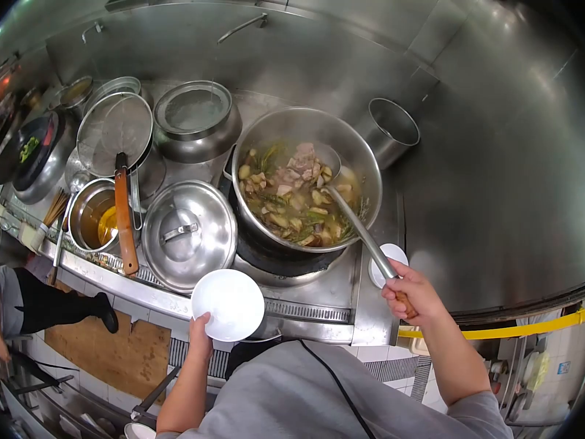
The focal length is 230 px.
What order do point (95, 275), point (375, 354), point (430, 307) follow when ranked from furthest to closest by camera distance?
point (375, 354)
point (95, 275)
point (430, 307)

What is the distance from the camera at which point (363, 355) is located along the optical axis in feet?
4.85

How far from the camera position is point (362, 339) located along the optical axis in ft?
2.37

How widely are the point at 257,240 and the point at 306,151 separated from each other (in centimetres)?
31.5

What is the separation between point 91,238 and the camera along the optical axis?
0.55 meters

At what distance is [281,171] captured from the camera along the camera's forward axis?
1.934 feet

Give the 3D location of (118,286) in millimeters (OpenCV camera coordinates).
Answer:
(-597, 235, 580)

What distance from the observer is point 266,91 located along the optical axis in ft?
3.29

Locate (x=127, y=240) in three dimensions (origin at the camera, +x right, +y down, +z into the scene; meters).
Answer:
(-0.397, 0.053, 0.437)

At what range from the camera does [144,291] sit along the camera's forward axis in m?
0.60

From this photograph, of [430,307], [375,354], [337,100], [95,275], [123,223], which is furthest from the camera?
[375,354]

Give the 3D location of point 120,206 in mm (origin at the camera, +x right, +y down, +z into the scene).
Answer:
(-457, -34, 473)

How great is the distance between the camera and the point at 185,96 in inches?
29.88

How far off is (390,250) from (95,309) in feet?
6.22

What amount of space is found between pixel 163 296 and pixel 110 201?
377 millimetres

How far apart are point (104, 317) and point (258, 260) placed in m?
1.43

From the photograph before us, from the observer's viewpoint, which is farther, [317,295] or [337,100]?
[337,100]

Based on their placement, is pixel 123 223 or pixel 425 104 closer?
pixel 123 223

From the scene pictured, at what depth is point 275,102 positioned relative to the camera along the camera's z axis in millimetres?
1027

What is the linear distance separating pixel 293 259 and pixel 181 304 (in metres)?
0.39

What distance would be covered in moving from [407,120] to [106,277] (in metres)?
1.36

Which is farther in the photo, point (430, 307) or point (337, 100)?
point (337, 100)

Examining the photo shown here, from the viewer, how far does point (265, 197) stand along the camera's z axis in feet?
1.79
